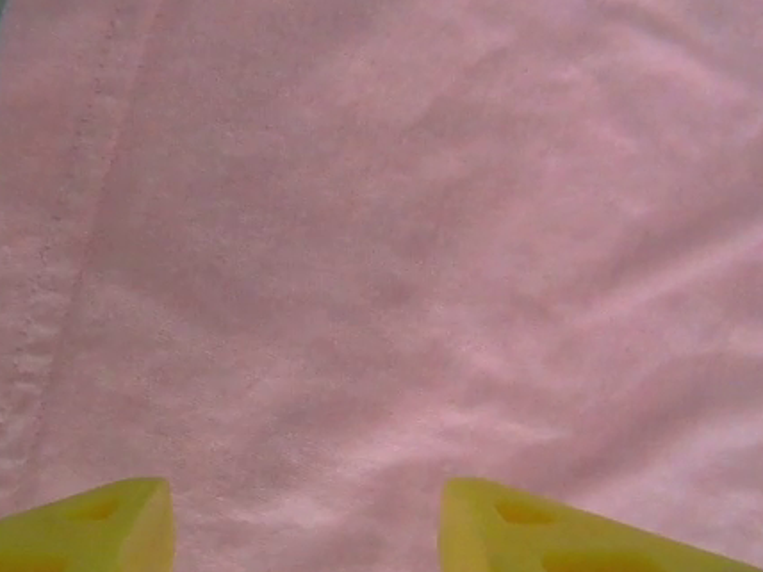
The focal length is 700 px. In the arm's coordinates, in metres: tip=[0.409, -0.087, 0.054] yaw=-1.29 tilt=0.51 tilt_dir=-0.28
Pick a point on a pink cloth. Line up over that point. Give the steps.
Pink cloth: at (394, 234)
Going straight down, the gripper lands at: (249, 442)
Offset right in the picture ≈ 0.029 m
Offset up in the picture ≈ 0.038 m
Picture right, in the arm's axes = (cos(yaw), sin(yaw)) = (cos(-1.29), sin(-1.29)) = (0.277, -0.961)
Picture up, in the arm's axes = (-sin(yaw), cos(yaw)) = (0.961, 0.277)
Move = offset right × picture right + offset up × picture up = 0.029 × (0.277, -0.961) + 0.038 × (0.961, 0.277) = (0.045, -0.017) m
New position = tip + move = (0.409, -0.087) + (0.045, -0.017) = (0.454, -0.104) m
Distance to move = √(0.045² + (-0.017)²) = 0.048 m
Lined up to begin with (within 0.02 m)? 0.048 ≥ 0.02, so no
